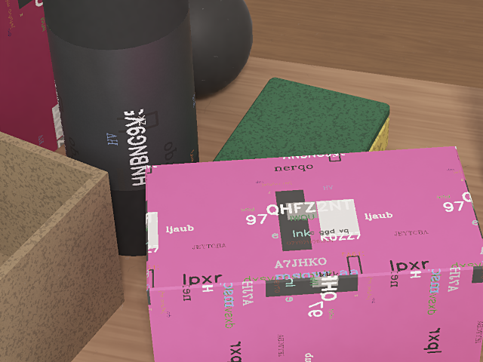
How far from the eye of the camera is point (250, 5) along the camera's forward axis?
2.087m

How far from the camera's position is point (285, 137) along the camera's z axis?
2.006 ft

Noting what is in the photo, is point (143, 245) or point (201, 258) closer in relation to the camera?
point (201, 258)

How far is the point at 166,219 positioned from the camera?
1.648ft

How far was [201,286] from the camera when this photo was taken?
0.475 metres

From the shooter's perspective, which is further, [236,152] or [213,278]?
[236,152]

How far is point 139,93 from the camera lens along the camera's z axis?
0.532 meters

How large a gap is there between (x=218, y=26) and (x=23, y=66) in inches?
3.89

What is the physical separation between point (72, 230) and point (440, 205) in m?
0.145

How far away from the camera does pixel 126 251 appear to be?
1.935ft

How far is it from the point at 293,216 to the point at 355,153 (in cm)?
4.6

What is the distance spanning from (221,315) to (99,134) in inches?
4.19

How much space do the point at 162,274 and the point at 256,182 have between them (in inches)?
2.43

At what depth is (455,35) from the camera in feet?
6.582

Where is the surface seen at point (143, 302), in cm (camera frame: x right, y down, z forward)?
(-4.3, 5.4, 56.9)

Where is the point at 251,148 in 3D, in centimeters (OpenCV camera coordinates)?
(0.5, -1.5, 60.6)

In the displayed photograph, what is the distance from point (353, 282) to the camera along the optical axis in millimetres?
478

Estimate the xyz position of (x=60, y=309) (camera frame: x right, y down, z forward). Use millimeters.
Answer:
(-73, 52, 523)

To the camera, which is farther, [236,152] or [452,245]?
[236,152]

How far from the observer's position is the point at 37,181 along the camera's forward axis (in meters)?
0.543

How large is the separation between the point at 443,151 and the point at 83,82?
0.150m
